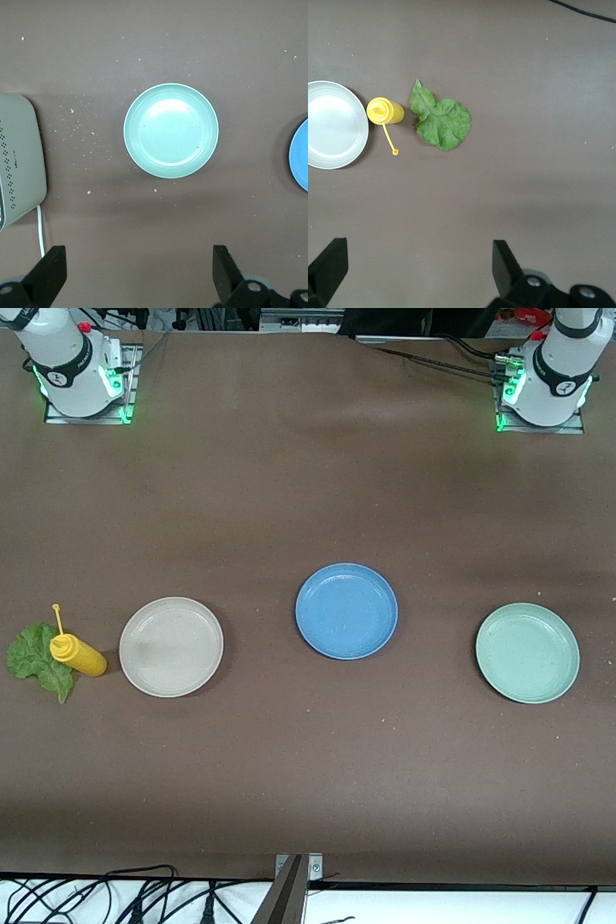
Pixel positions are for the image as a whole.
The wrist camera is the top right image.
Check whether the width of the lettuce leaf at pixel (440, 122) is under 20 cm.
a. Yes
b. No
a. Yes
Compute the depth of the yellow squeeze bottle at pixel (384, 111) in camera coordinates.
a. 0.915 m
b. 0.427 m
b. 0.427 m
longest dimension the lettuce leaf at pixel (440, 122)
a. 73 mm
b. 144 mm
b. 144 mm
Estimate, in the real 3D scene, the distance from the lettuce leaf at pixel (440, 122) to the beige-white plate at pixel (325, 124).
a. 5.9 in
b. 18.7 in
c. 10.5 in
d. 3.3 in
c. 10.5 in
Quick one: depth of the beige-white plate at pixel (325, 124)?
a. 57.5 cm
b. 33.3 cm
a. 57.5 cm
